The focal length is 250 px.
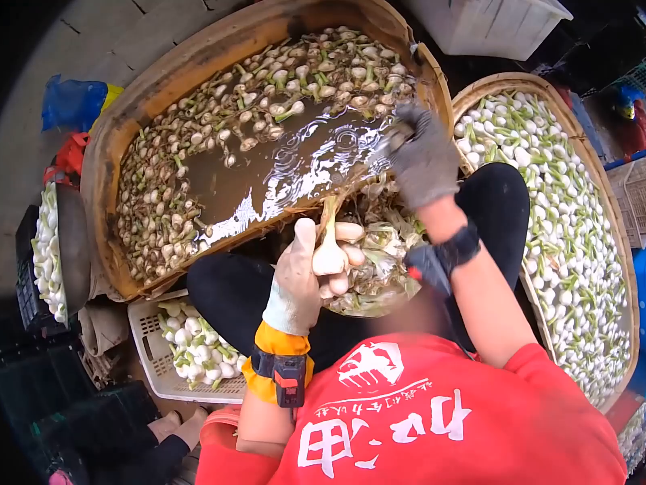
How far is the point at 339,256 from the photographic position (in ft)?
0.921

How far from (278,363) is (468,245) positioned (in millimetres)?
243

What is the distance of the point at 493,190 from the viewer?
0.316 meters

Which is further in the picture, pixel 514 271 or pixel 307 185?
pixel 307 185

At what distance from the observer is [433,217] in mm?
256

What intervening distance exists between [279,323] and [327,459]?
0.156m

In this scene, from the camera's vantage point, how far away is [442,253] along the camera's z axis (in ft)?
0.866

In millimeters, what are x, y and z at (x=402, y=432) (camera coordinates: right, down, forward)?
(68, 176, 172)

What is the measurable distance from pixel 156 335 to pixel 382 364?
867mm

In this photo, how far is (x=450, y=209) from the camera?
0.846 ft

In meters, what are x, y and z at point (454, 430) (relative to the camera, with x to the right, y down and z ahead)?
(0.111, 0.166, 0.149)

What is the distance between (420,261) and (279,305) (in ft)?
0.539

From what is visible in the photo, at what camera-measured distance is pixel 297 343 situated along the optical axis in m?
0.286

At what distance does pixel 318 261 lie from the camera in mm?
283

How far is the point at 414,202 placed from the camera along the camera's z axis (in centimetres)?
26.4

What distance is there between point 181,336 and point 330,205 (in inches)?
28.77

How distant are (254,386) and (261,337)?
0.069 meters

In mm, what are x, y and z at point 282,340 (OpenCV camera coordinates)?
(-50, 113, 271)

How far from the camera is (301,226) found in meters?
0.273
